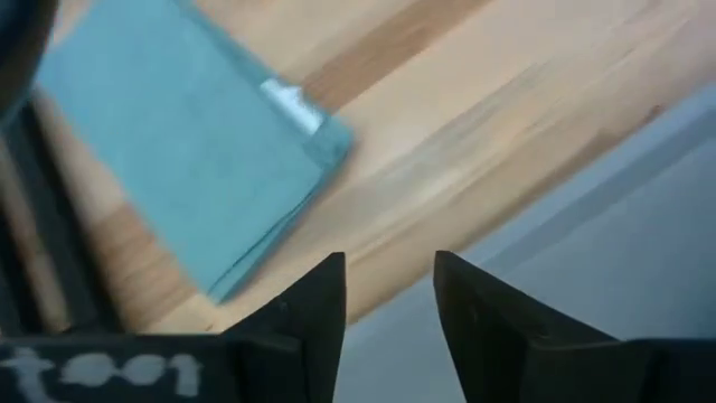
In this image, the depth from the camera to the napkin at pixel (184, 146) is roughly 22 cm.
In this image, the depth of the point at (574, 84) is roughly 18 cm.
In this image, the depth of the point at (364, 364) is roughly 19 cm.
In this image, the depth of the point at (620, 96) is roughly 18 cm.
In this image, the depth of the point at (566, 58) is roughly 18 cm.
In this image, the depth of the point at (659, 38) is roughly 18 cm.
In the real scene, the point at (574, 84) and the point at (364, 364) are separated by 18 cm, point to point.
